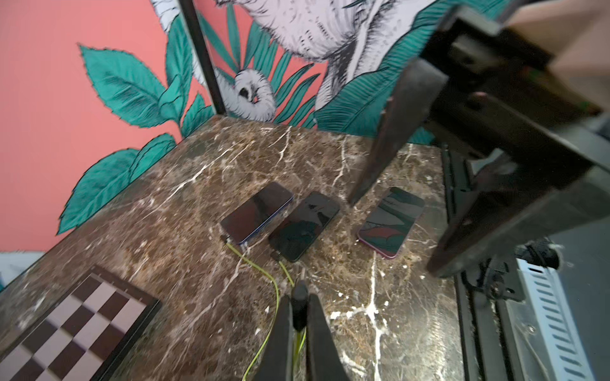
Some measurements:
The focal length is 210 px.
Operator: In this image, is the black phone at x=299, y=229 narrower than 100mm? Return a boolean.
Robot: True
